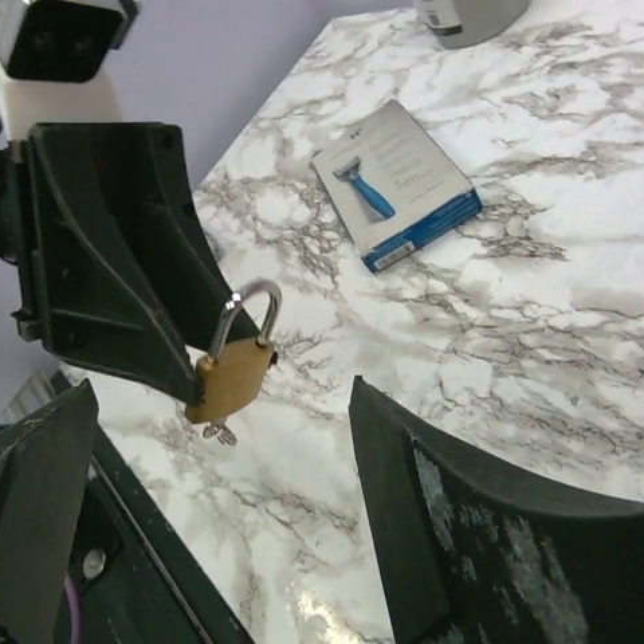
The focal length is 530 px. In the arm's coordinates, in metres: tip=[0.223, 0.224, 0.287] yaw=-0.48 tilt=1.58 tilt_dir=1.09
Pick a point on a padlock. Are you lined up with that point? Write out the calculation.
Padlock: at (232, 369)
Spot straight below the gripper: (488, 596)
Error right in the picture ~ -0.023 m
Error up in the picture ~ 0.040 m
Picture right, in the arm's axes = (cos(yaw), sin(yaw)) = (cos(-0.48), sin(-0.48)) = (0.887, -0.462)
Picture up, in the arm's axes = (-sin(yaw), cos(yaw)) = (0.462, 0.887)
Move = error right * picture right + error up * picture up = -0.023 * (0.887, -0.462) + 0.040 * (0.462, 0.887) = (-0.002, 0.046) m
Goal = tip + move = (0.223, 0.224) + (-0.002, 0.046) = (0.221, 0.270) m
Length of the move = sqrt((-0.002)**2 + 0.046**2) = 0.046 m
Lined up (within 0.02 m)? 0.046 >= 0.02, so no
